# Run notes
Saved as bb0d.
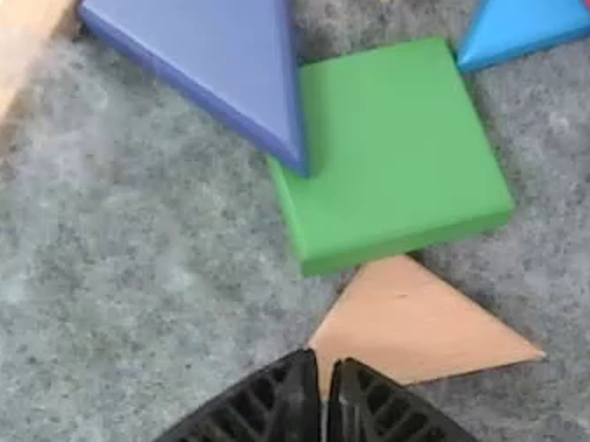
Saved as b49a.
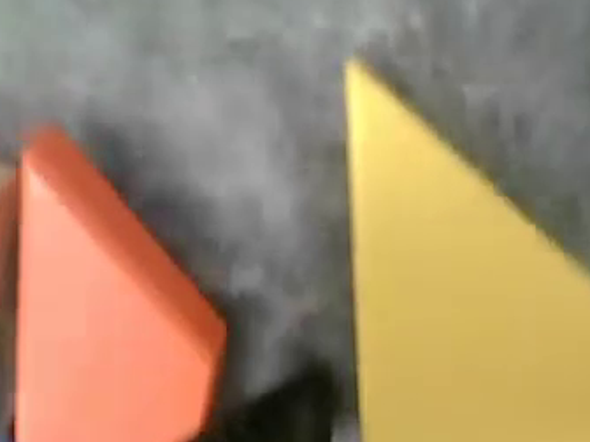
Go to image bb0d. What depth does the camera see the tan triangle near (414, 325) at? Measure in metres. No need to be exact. About 0.13 m from the camera.
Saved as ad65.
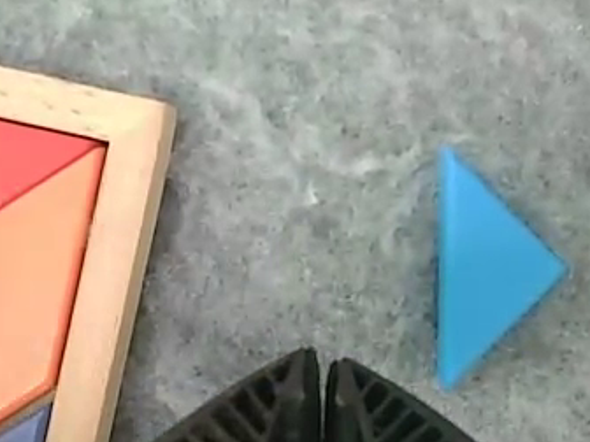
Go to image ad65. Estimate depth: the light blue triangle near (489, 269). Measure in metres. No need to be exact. About 0.15 m from the camera.
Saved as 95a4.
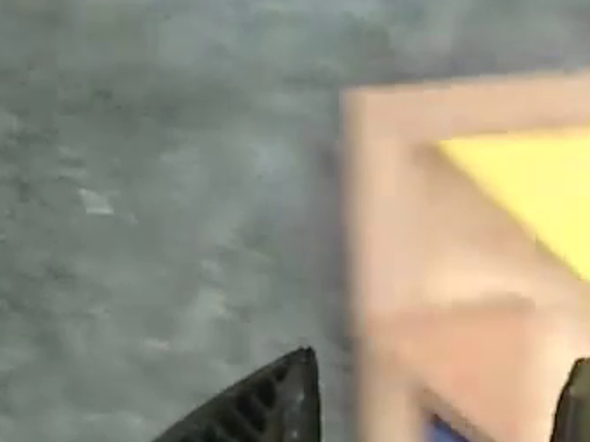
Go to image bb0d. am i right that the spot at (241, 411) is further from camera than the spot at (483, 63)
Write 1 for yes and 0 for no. 0
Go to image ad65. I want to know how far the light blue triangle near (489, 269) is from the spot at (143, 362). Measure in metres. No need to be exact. The distance is about 0.07 m.
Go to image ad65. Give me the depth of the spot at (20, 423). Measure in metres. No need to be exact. Its depth is about 0.16 m.
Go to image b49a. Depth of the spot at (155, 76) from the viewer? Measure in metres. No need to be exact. Around 0.10 m.
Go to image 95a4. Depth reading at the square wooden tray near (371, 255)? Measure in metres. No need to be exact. That's 0.14 m.
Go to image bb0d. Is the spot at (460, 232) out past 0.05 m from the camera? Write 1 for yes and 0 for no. 1
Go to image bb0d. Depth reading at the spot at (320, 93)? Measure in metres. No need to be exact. The spot at (320, 93) sits about 0.13 m away.
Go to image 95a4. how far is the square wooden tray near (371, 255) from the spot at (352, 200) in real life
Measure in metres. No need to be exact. It's about 0.01 m.
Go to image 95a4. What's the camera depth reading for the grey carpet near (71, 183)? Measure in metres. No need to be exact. I'd say 0.14 m.
